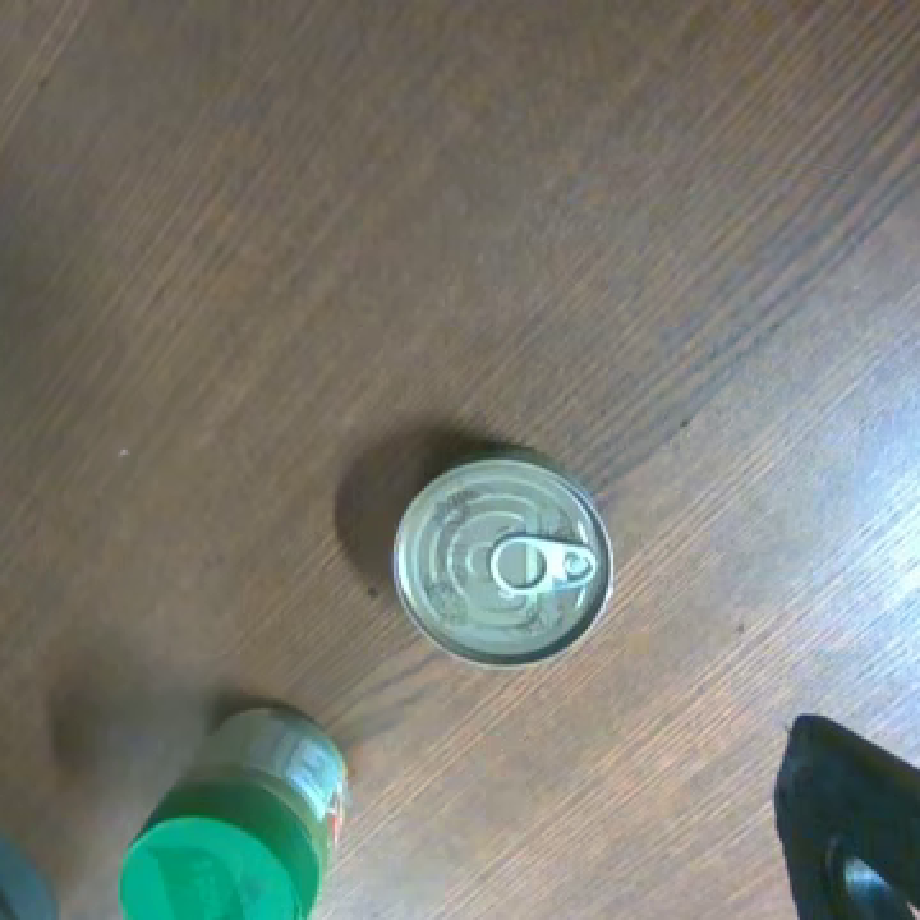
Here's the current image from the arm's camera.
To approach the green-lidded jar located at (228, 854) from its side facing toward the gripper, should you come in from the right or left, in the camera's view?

right

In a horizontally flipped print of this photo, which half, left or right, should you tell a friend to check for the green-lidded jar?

right

